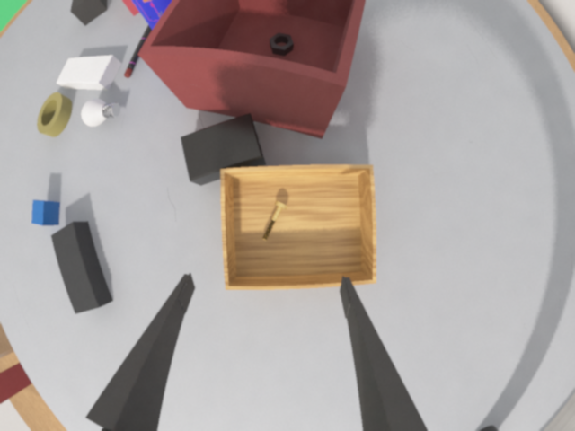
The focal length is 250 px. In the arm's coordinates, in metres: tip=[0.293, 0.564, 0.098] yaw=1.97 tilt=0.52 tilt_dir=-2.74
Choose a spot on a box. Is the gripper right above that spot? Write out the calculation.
Box: at (80, 267)
Spot straight below the gripper: (272, 262)
Error right in the image ≈ -0.174 m
Error up in the image ≈ -0.011 m
Image right, in the arm's axes = (cos(yaw), sin(yaw)) = (cos(1.97), sin(1.97)) = (-0.389, 0.921)
Image up, in the arm's axes = (-sin(yaw), cos(yaw)) = (-0.921, -0.389)
Move = error right × image right + error up × image up = -0.174 × (-0.389, 0.921) + (-0.011) × (-0.921, -0.389) = (0.078, -0.156) m
Target = tip + move = (0.293, 0.564) + (0.078, -0.156) = (0.371, 0.408) m
Length of the move = √(0.078² + (-0.156)²) = 0.174 m
Lined up (within 0.02 m)? 0.174 ≥ 0.02, so no
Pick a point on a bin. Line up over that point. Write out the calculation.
Bin: at (257, 76)
Spot straight below the gripper: (272, 262)
Error right in the image ≈ -0.005 m
Error up in the image ≈ 0.109 m
Image right, in the arm's axes = (cos(yaw), sin(yaw)) = (cos(1.97), sin(1.97)) = (-0.389, 0.921)
Image up, in the arm's axes = (-sin(yaw), cos(yaw)) = (-0.921, -0.389)
Move = error right × image right + error up × image up = -0.005 × (-0.389, 0.921) + 0.109 × (-0.921, -0.389) = (-0.098, -0.047) m
Target = tip + move = (0.293, 0.564) + (-0.098, -0.047) = (0.195, 0.517) m
Length of the move = √((-0.098)² + (-0.047)²) = 0.109 m
Lined up before the move (within 0.02 m)? 0.109 ≥ 0.02, so no
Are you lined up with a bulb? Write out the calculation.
Bulb: at (99, 111)
Spot straight below the gripper: (272, 262)
Error right in the image ≈ -0.163 m
Error up in the image ≈ 0.131 m
Image right, in the arm's axes = (cos(yaw), sin(yaw)) = (cos(1.97), sin(1.97)) = (-0.389, 0.921)
Image up, in the arm's axes = (-sin(yaw), cos(yaw)) = (-0.921, -0.389)
Move = error right × image right + error up × image up = -0.163 × (-0.389, 0.921) + 0.131 × (-0.921, -0.389) = (-0.057, -0.201) m
Target = tip + move = (0.293, 0.564) + (-0.057, -0.201) = (0.236, 0.363) m
Length of the move = √((-0.057)² + (-0.201)²) = 0.209 m
Lined up (within 0.02 m)? 0.209 ≥ 0.02, so no
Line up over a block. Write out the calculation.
Block: at (222, 149)
Spot straight below the gripper: (272, 262)
Error right in the image ≈ -0.034 m
Error up in the image ≈ 0.082 m
Image right, in the arm's axes = (cos(yaw), sin(yaw)) = (cos(1.97), sin(1.97)) = (-0.389, 0.921)
Image up, in the arm's axes = (-sin(yaw), cos(yaw)) = (-0.921, -0.389)
Move = error right × image right + error up × image up = -0.034 × (-0.389, 0.921) + 0.082 × (-0.921, -0.389) = (-0.062, -0.063) m
Target = tip + move = (0.293, 0.564) + (-0.062, -0.063) = (0.231, 0.501) m
Length of the move = √((-0.062)² + (-0.063)²) = 0.088 m
Lined up before the move (within 0.02 m)? 0.088 ≥ 0.02, so no
